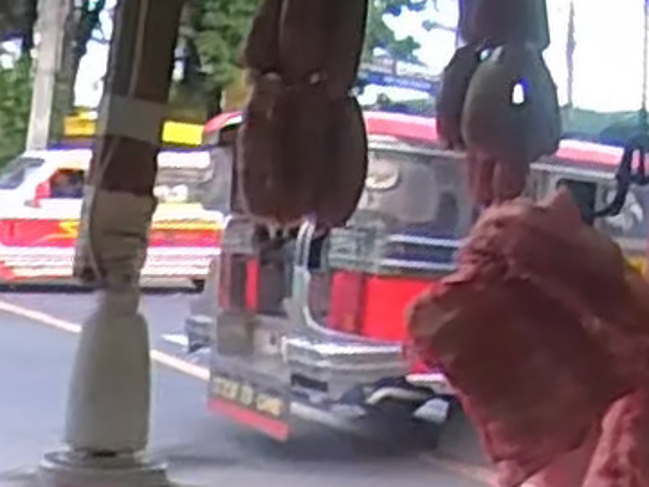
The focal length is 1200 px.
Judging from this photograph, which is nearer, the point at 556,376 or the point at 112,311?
the point at 112,311

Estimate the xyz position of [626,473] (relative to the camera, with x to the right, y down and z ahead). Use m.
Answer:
(0.246, 0.187, 0.990)

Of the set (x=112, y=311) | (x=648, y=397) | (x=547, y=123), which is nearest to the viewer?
(x=112, y=311)

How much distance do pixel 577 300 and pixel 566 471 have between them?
15.7 centimetres

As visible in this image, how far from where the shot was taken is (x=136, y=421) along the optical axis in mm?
747

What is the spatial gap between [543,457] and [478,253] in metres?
0.169

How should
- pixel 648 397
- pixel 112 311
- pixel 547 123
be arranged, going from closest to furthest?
pixel 112 311
pixel 547 123
pixel 648 397

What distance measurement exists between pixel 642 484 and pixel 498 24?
397 millimetres

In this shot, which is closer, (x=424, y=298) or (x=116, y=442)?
(x=116, y=442)

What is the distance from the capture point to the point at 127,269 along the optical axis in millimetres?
740

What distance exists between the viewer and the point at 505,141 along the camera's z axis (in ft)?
2.918

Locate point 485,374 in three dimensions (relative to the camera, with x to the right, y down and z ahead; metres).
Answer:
(0.126, 0.102, 0.947)

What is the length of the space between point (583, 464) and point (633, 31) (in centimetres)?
123.3

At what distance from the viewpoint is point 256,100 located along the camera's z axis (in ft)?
2.540

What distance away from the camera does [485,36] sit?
859mm

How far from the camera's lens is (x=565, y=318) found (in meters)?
0.925

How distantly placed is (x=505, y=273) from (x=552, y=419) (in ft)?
0.412

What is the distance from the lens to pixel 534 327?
3.068 ft

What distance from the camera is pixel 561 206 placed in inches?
35.85

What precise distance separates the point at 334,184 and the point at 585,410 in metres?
0.303

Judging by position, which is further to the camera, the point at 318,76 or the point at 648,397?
the point at 648,397

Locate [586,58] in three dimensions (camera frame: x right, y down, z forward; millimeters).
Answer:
(466, -328, 2135)

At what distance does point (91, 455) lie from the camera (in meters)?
0.739
